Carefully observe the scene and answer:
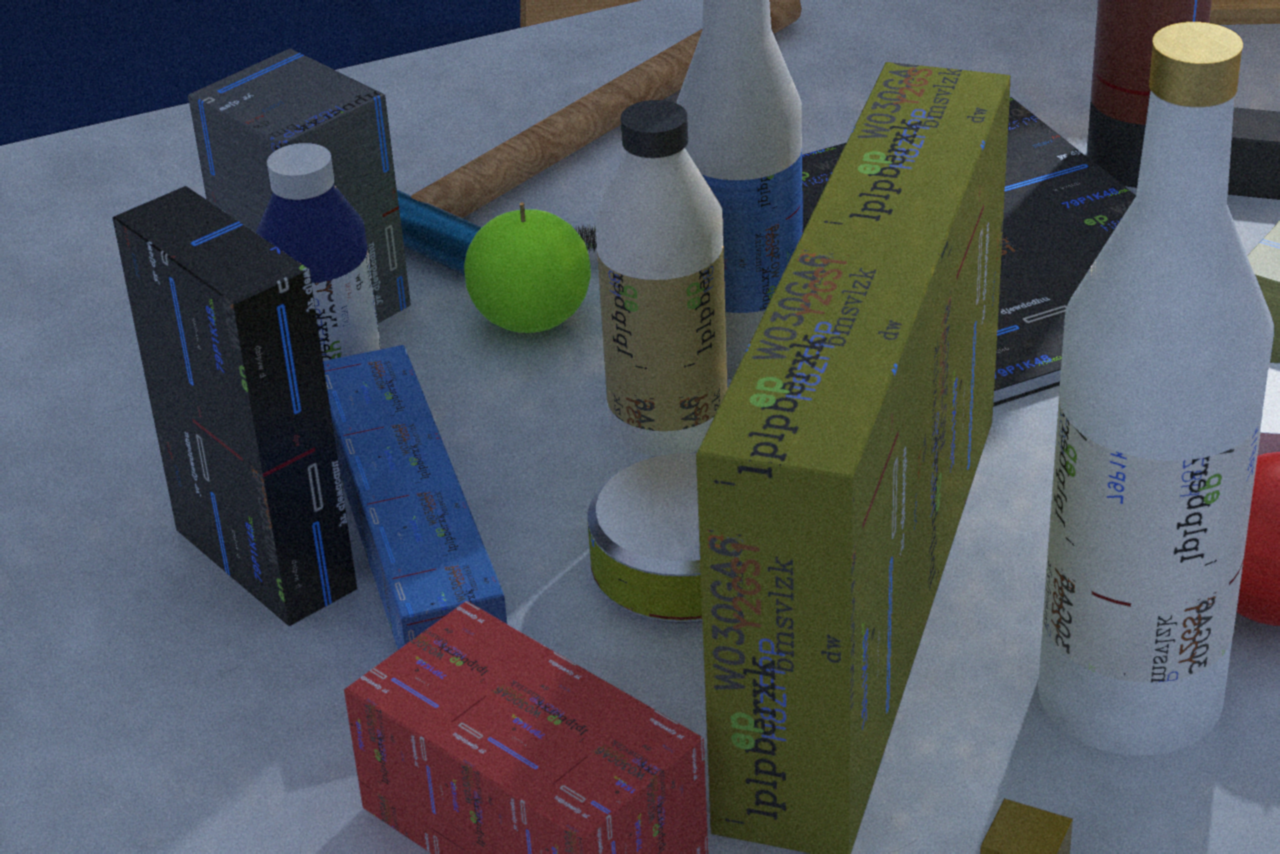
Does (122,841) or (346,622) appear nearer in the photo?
(122,841)

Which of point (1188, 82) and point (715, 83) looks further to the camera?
point (715, 83)

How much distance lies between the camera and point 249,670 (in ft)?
3.380

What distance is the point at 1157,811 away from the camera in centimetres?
93.9

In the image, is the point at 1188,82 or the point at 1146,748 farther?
the point at 1146,748

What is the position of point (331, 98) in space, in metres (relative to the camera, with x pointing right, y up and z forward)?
(-0.153, 0.162, 1.179)

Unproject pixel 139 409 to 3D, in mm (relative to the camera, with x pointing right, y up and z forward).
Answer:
(-250, 9, 1191)

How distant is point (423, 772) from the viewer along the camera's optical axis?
2.982 ft

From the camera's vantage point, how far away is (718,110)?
3.626ft

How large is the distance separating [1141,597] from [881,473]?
0.410 ft

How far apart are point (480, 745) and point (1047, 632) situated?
0.240 meters

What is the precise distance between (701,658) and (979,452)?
18.6cm

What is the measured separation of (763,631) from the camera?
86.7 centimetres

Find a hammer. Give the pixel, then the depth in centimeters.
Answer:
(542, 149), 134.5 centimeters

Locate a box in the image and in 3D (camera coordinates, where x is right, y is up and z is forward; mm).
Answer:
[519, 750], at (-45, -121, 888)

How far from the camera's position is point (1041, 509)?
1.095m

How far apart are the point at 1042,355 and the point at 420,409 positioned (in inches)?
12.16

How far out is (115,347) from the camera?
4.059 ft

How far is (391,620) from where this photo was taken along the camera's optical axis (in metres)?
1.036
